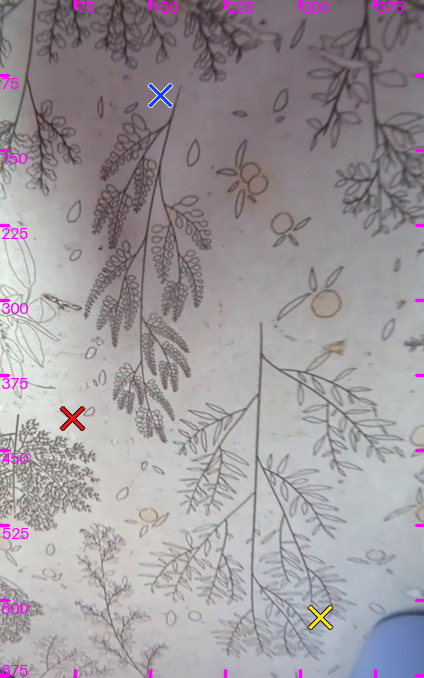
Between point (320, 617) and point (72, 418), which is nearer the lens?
Point (72, 418)

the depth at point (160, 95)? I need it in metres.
Around 0.11 metres

